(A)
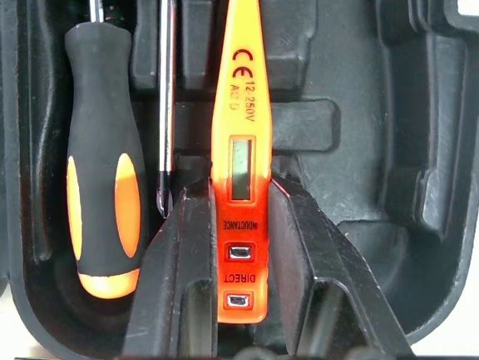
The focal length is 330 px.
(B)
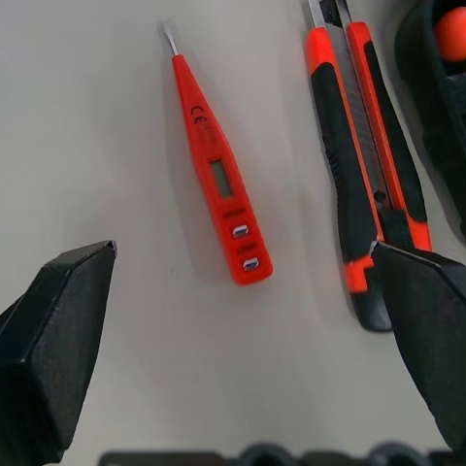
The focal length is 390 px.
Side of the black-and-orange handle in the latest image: right.
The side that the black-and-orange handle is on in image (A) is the left.
